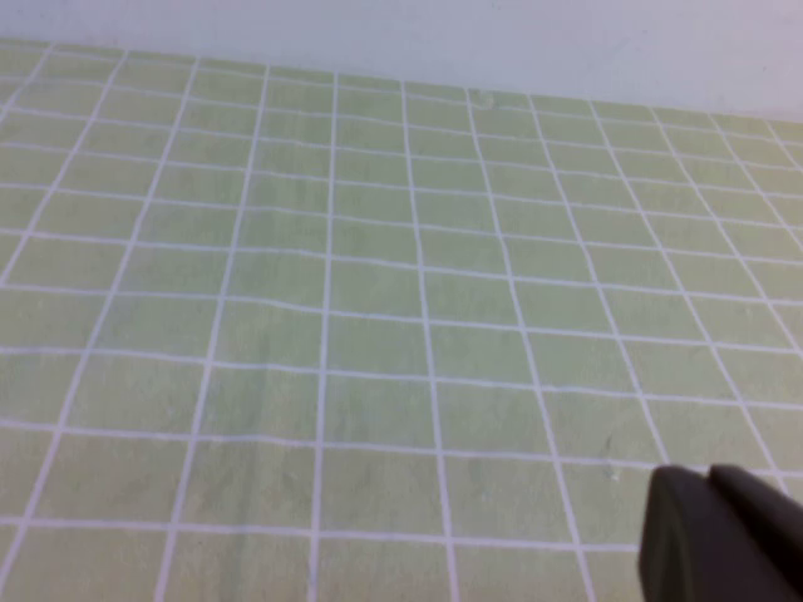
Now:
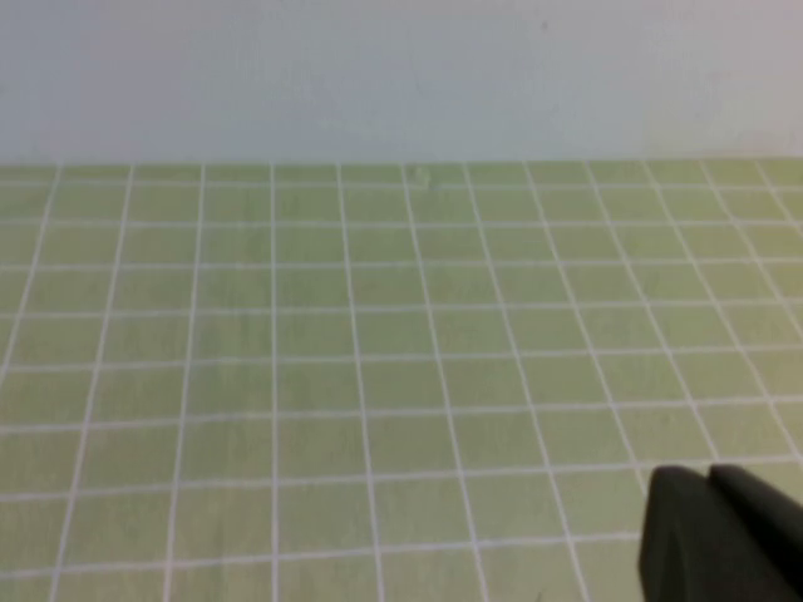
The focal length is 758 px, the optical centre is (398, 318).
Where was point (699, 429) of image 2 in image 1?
[778, 324]
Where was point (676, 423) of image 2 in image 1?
[754, 316]
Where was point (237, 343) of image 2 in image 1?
[293, 199]
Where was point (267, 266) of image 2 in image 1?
[327, 148]
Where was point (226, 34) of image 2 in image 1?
out of view
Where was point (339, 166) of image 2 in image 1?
[403, 82]
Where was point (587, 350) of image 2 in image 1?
[657, 248]
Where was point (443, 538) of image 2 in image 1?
[503, 378]
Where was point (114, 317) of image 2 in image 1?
[169, 165]
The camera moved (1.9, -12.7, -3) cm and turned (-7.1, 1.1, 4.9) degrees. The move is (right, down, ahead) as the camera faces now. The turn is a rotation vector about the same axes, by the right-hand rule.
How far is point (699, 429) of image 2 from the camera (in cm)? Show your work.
In image 1: (778, 324)
Lens distortion: small
With the camera's turn undone = (778, 324) rotated by (7.1, -1.1, -4.9) degrees = (759, 198)
Shift in y = 198 - 429 = -231 px
Pixels from centre = 198 - 318 = -120 px
Depth = (focal length · move down - pixels from centre · move ahead) / shift = (758 · (-12.7) - (-120) · (-3)) / (-231) = (-9626.6 - 360) / (-231) = -9986.6 / (-231) = 43.2 cm
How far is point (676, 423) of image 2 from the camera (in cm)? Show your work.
In image 1: (754, 316)
Lens distortion: small
With the camera's turn undone = (754, 316) rotated by (7.1, -1.1, -4.9) degrees = (735, 192)
Shift in y = 192 - 423 = -231 px
Pixels from centre = 192 - 318 = -126 px
Depth = (focal length · move down - pixels from centre · move ahead) / shift = (758 · (-12.7) - (-126) · (-3)) / (-231) = (-9626.6 - 378) / (-231) = -10004.6 / (-231) = 43.3 cm
